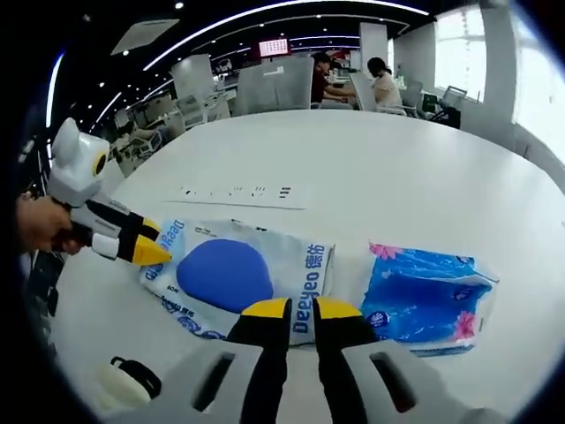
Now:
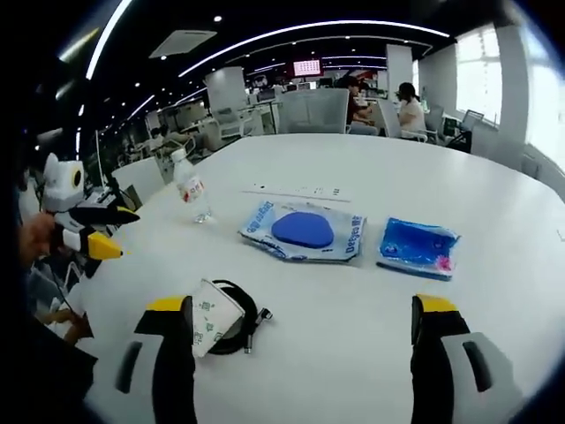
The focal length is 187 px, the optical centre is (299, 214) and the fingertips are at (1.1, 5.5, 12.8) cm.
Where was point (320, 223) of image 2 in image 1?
[251, 261]
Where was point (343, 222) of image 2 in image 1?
[291, 259]
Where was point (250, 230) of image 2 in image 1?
[149, 276]
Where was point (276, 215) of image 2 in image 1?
[186, 245]
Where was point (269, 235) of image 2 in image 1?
[174, 286]
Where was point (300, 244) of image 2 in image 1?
[219, 305]
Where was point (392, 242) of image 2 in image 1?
[380, 308]
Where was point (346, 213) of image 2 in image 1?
[296, 238]
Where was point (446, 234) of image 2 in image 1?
[478, 283]
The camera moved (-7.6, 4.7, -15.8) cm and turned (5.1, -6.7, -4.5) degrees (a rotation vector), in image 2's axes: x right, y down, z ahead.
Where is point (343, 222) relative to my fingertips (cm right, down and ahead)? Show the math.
Same point in image 1: (291, 259)
Lens distortion: small
Without the rotation = (291, 259) rotated by (-5.1, 6.7, 4.5) degrees = (309, 277)
Parallax in y = 277 − 222 = 55 px
Pixels from centre = 277 − 214 = 63 px
Depth = (focal length × move down − pixels from centre × move ahead) ÷ parallax = (187 × 4.7 − 63 × (-15.8)) ÷ 55 = (878.9 − (-995.4)) ÷ 55 = 1874.3 ÷ 55 = 34.1 cm
Right of the camera ≈ 8.3 cm
Down from the camera ≈ 1.4 cm
Offset = (right, down, depth) − fingertips = (8.3, 1.4, 34.1) − (1.1, 5.5, 12.8) = (7.2, -4.1, 21.3) cm
Is that point where the fingertips would close? no
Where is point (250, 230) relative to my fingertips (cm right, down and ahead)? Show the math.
Same point in image 1: (149, 276)
Lens distortion: too large to triangulate
Depth by eye ≈ 34.2 cm
Right of the camera ≈ -9.1 cm
Down from the camera ≈ 3.0 cm
Offset = (right, down, depth) − fingertips = (-9.1, 3.0, 34.2) − (1.1, 5.5, 12.8) = (-10.2, -2.5, 21.4) cm
Is that point where the fingertips would close? no
